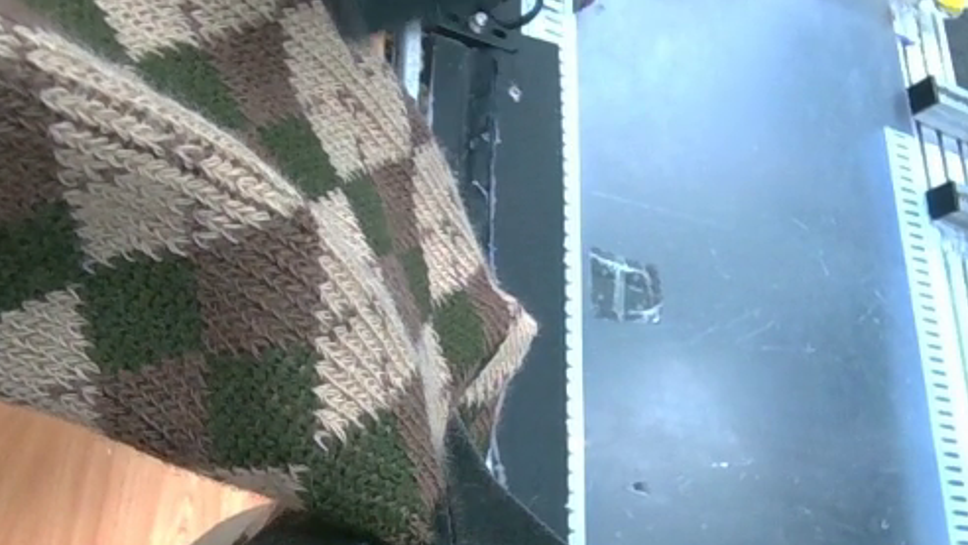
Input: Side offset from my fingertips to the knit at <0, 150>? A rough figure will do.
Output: 0.03 meters to the left to line up with the knit at <0, 150>.
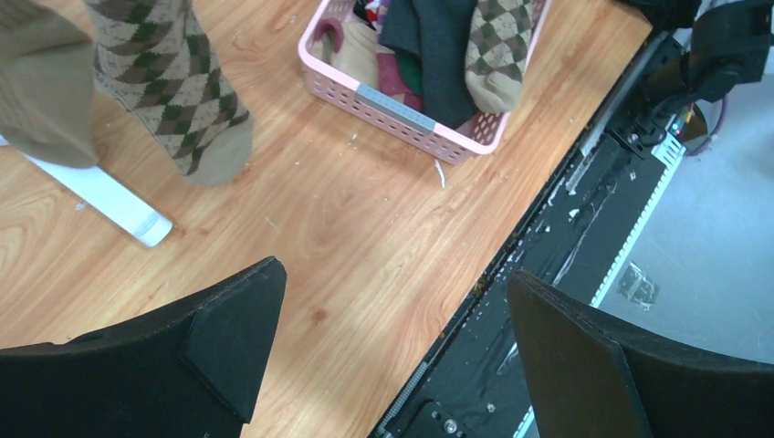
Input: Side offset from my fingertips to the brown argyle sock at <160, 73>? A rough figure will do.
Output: 0.14 meters to the left to line up with the brown argyle sock at <160, 73>.
